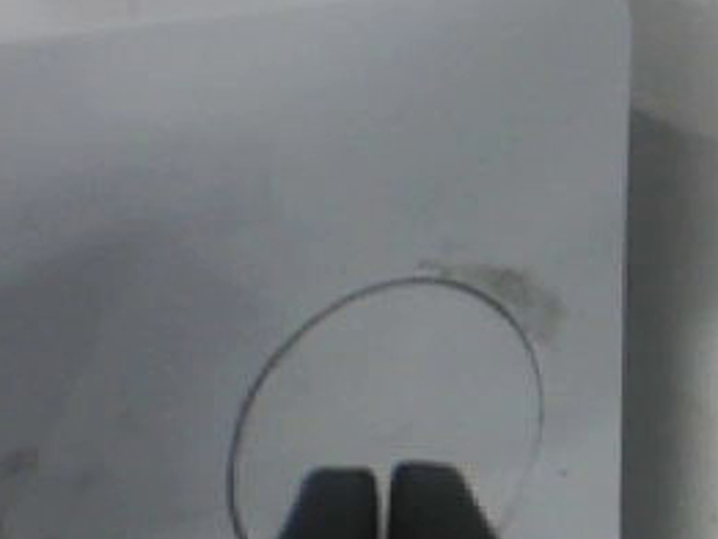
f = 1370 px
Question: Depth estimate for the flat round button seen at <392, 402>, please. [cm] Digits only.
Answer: 13.8

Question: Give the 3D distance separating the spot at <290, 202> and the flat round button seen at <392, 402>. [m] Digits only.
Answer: 0.025

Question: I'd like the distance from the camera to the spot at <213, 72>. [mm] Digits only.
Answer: 120

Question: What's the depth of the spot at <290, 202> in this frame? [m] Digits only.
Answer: 0.127

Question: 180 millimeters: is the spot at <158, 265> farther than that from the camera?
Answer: No

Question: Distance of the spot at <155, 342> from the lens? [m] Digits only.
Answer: 0.125

